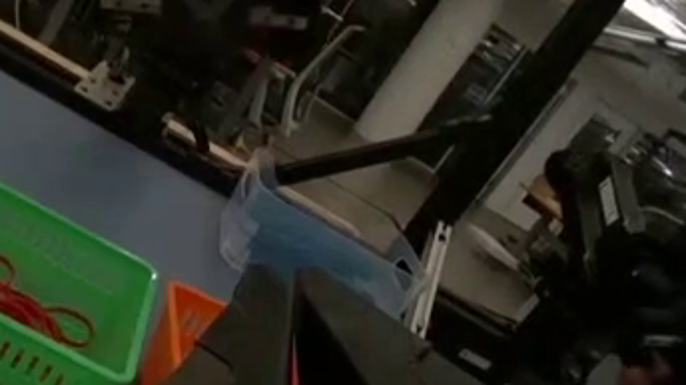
distance from camera to pixel (x=150, y=370)? Answer: It's about 13.2 inches away.
Pixel (x=495, y=336) is it farther from camera than pixel (x=467, y=54)? Answer yes or no. Answer: No.
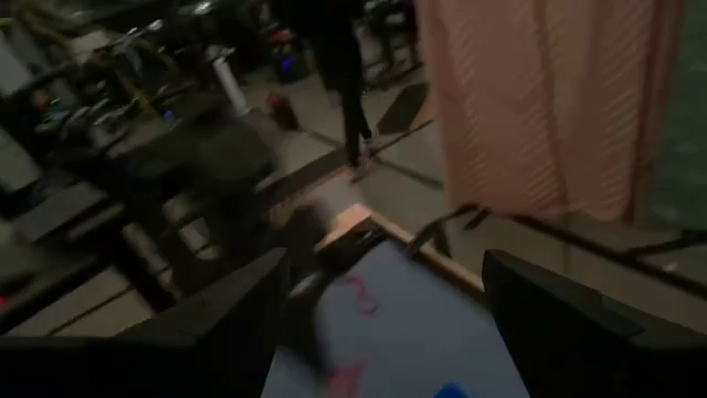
distance from camera to pixel (x=213, y=70)? Answer: It's about 213.3 inches away.
Pixel (x=326, y=201) is it farther from camera than pixel (x=512, y=190)? Answer yes or no. Answer: Yes.
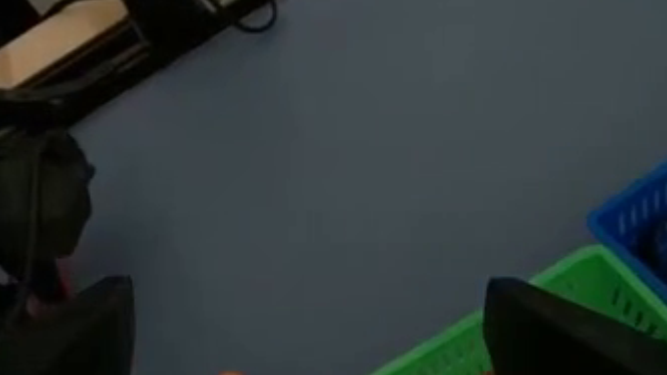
distance from camera to pixel (x=577, y=87)? Answer: It's about 17.8 inches away.
Pixel (x=141, y=161) is it farther from camera than pixel (x=505, y=173)? Answer yes or no. Answer: Yes.
